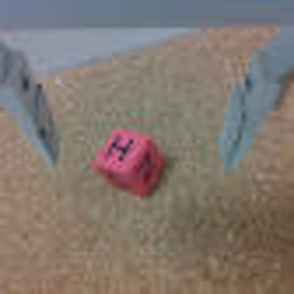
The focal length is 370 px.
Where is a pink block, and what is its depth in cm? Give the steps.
Position in the image: (127, 159)
Endpoints: (106, 147), (154, 176)
Apparent size = √((154 − 106)² + (176 − 147)²) = 56 px
Real size ≈ 4.2 cm
Depth = focal length × real size / apparent size = 370 × 4.2 / 56 = 27.8 cm
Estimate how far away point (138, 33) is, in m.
0.401
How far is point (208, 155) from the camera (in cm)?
28.1
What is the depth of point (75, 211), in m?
0.293
